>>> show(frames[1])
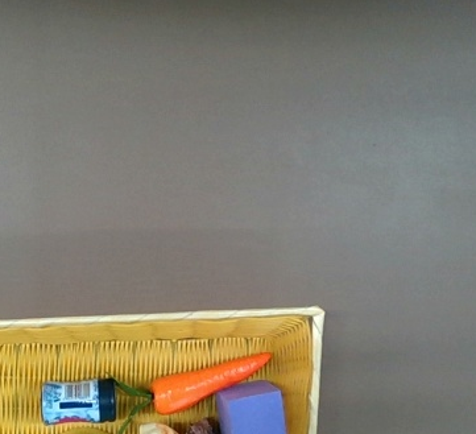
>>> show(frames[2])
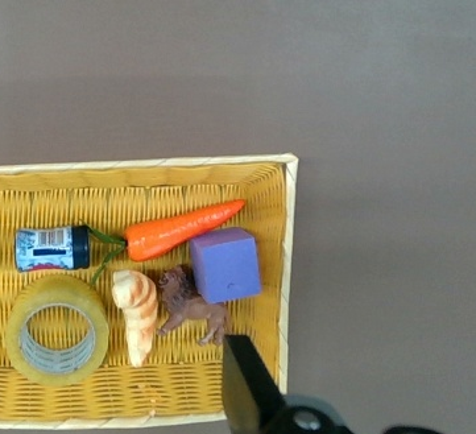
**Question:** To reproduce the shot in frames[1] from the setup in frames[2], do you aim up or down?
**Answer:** up

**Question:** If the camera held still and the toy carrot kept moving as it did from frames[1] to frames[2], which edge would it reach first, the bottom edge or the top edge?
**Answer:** the top edge

